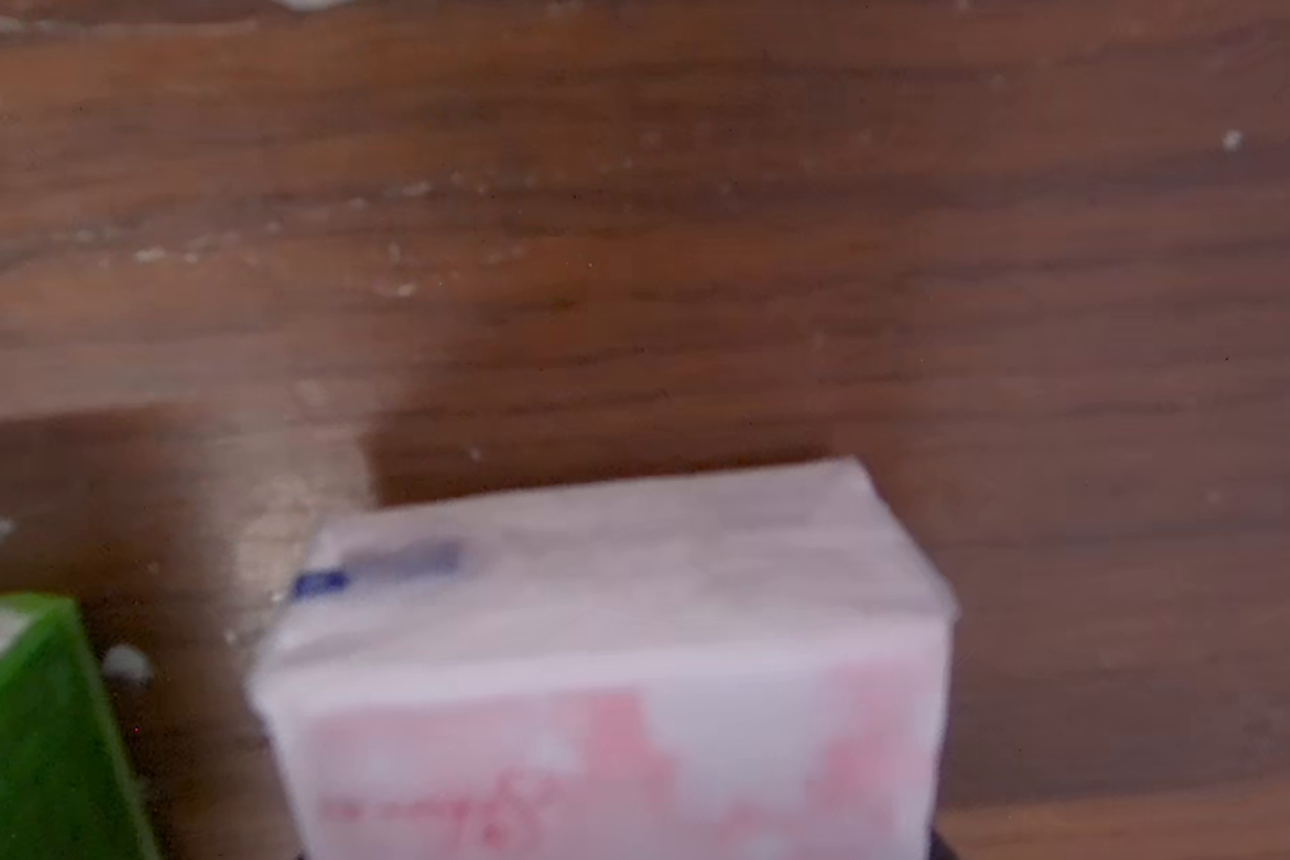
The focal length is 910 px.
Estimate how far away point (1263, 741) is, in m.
0.10
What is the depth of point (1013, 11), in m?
0.08
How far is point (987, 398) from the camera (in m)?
0.09
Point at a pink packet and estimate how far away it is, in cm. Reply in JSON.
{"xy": [603, 699], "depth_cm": 6.6}
